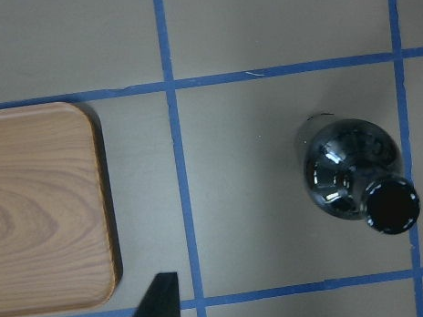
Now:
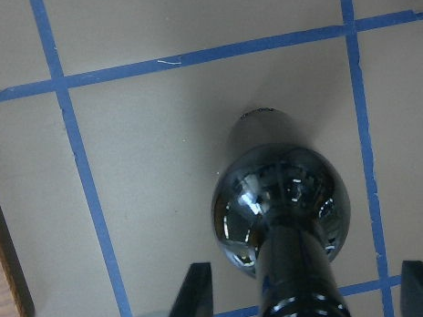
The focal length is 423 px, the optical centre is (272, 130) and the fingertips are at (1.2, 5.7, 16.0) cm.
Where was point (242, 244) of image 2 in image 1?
[329, 186]
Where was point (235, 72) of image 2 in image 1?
[305, 84]
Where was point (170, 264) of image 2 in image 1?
[241, 239]
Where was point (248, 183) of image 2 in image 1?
[330, 146]
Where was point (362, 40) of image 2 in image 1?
[407, 65]
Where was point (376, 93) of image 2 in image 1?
[416, 108]
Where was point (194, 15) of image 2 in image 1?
[277, 40]
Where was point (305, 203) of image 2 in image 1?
[375, 156]
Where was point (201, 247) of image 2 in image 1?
[267, 225]
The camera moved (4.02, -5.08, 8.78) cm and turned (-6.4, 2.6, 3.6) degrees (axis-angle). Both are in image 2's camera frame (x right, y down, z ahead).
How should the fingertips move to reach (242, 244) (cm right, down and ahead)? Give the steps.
Same point in image 1: (329, 186)
Lens distortion: small
With the camera's turn undone = (329, 186) rotated by (6.4, -2.6, -3.6) degrees = (311, 135)
Shift in y = 135 − 244 = -109 px
Pixels from centre = 135 − 130 = 5 px
Depth = (focal length × move down − pixels from centre × move ahead) ÷ shift = (423 × (-5.08) − 5 × 8.78) ÷ (-109) = (-2148.84 − 43.9) ÷ (-109) = -2192.74 ÷ (-109) = 20.1 cm
Right of the camera = (x − centre x) × depth ÷ focal length = (242 − 272) × 20.1 ÷ 423 = -1.4 cm
Down from the camera = (y − centre y) × depth ÷ focal length = (244 − 130) × 20.1 ÷ 423 = 5.4 cm
Offset = (right, down, depth) − fingertips = (-1.4, 5.4, 20.1) − (1.2, 5.7, 16.0) = (-2.6, -0.3, 4.1) cm
Would closing now pinch that exact spot? no
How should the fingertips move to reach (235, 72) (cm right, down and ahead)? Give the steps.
Same point in image 1: (305, 84)
Lens distortion: small
With the camera's turn undone = (305, 84) rotated by (6.4, -2.6, -3.6) degrees = (282, 34)
Shift in x = 282 − 235 = 47 px
Pixels from centre = 282 − 272 = 10 px
Depth = (focal length × move right − pixels from centre × move ahead) ÷ shift = (423 × 4.02 − 10 × 8.78) ÷ 47 = (1700.46 − 87.8) ÷ 47 = 1612.66 ÷ 47 = 34.3 cm
Right of the camera = (x − centre x) × depth ÷ focal length = (235 − 272) × 34.3 ÷ 423 = -3.0 cm
Down from the camera = (y − centre y) × depth ÷ focal length = (72 − 130) × 34.3 ÷ 423 = -4.7 cm
Offset = (right, down, depth) − fingertips = (-3.0, -4.7, 34.3) − (1.2, 5.7, 16.0) = (-4.2, -10.4, 18.3) cm
Would closing now pinch that exact spot? no
